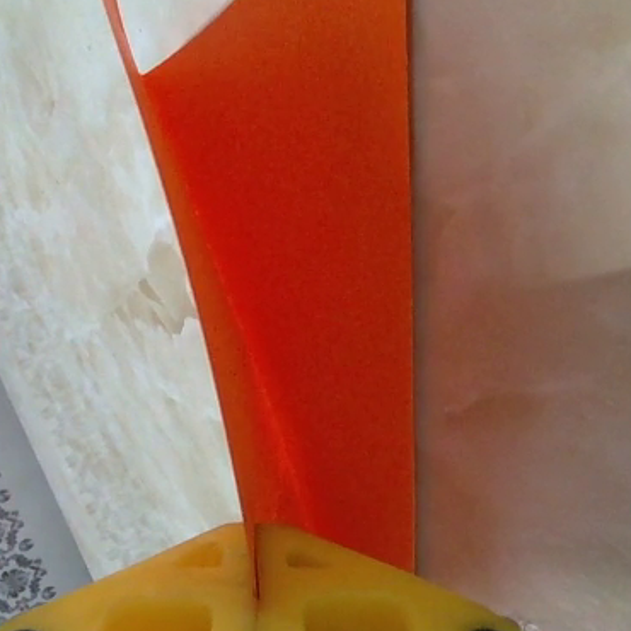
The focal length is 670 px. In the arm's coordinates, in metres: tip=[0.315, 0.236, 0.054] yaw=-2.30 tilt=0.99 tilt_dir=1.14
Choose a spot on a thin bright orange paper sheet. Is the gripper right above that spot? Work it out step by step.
Thin bright orange paper sheet: pixel (275, 115)
Where the gripper would land: (464, 420)
Gap right in the image ≈ -0.050 m
Gap up in the image ≈ 0.036 m
Image right, in the arm's axes = (cos(yaw), sin(yaw)) = (cos(-2.30), sin(-2.30)) = (-0.666, -0.746)
Image up, in the arm's axes = (-sin(yaw), cos(yaw)) = (0.746, -0.666)
Move = gap right * image right + gap up * image up = -0.050 * (-0.666, -0.746) + 0.036 * (0.746, -0.666) = (0.060, 0.013) m
Target = tip + move = (0.315, 0.236) + (0.060, 0.013) = (0.375, 0.249) m
Length of the move = sqrt(0.060^2 + 0.013^2) = 0.061 m
Lined up (within 0.02 m)? 0.061 >= 0.02, so no
